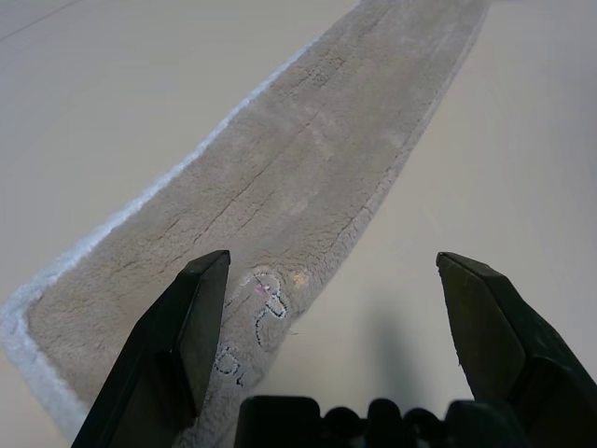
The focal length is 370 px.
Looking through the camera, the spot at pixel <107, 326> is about 0.173 m away.
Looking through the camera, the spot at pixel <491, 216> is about 0.207 m away.
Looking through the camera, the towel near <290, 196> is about 0.208 m away.
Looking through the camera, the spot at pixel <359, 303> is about 0.179 m away.
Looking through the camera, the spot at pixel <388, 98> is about 0.264 m away.
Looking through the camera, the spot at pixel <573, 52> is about 0.303 m away.
